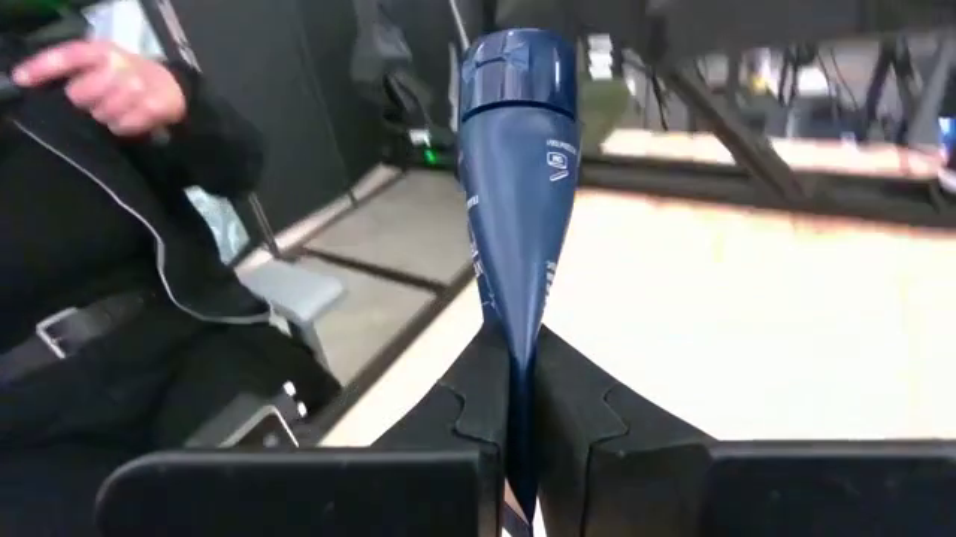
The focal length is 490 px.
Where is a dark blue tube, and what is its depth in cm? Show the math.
Pixel: (519, 133)
Endpoints: (519, 30), (519, 500)
Apparent span = 500 - 30 = 470 px
True span ≈ 9.8 cm
Depth = focal length × true span / apparent span = 490 × 9.8 / 470 = 10.2 cm
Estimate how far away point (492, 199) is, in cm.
10.0
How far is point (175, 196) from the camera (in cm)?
65.2
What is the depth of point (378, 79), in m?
0.612
